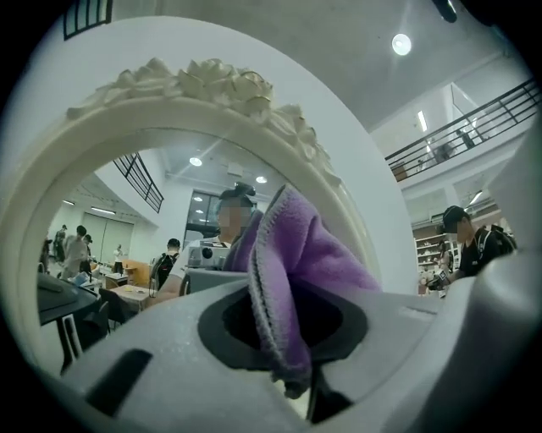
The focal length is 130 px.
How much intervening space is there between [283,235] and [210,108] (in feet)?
0.433

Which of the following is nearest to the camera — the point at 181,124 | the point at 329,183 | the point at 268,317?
the point at 268,317

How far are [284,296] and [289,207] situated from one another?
62 mm

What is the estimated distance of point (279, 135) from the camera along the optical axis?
11.7 centimetres

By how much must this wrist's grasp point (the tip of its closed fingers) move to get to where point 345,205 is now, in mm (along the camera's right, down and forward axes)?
(80, -66, 34)

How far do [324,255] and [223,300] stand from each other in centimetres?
8.8

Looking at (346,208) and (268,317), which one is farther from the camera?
(346,208)

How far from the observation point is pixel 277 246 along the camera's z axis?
9.3 cm

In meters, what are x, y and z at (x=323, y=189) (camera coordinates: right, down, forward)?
(0.057, -0.029, 0.138)

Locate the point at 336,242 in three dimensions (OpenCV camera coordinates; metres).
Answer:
(0.058, 0.025, 0.110)

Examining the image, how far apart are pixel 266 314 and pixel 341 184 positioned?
156 mm

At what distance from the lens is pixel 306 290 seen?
7.9 centimetres

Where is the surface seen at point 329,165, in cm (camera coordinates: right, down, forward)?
(6.7, -6.0, 14.1)

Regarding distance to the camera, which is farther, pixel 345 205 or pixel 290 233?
pixel 345 205

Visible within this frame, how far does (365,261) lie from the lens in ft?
0.456

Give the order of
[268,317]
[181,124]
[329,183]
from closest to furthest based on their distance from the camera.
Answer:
[268,317]
[181,124]
[329,183]

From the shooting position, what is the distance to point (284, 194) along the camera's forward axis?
98 mm

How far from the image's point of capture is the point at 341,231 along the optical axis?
0.478 ft

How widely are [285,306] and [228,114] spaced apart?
0.536ft

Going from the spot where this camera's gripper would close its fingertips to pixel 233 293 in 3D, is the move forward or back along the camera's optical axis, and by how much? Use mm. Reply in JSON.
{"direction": "back", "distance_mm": 36}

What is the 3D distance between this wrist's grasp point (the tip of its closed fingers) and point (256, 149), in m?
0.128

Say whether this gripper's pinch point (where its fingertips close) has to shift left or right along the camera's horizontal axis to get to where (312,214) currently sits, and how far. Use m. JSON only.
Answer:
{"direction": "right", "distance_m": 0.025}

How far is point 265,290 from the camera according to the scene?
73mm

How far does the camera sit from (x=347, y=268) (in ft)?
0.339

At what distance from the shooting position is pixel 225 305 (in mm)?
62

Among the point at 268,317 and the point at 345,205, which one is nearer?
the point at 268,317
